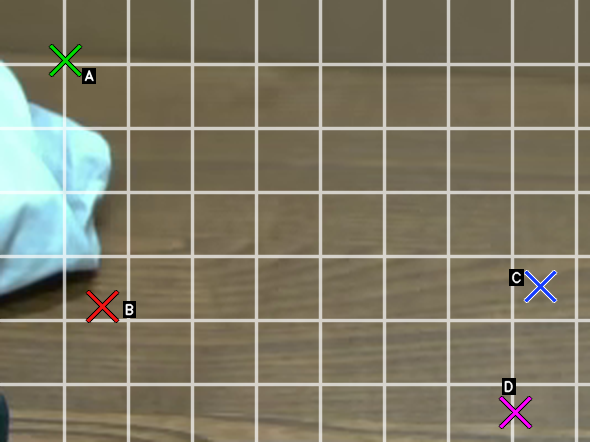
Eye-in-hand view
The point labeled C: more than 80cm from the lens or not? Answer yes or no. no
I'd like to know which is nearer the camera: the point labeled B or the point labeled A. the point labeled B
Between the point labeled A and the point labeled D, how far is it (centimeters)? 47.9cm
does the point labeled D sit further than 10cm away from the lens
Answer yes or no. yes
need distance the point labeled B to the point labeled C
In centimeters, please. 22.5cm
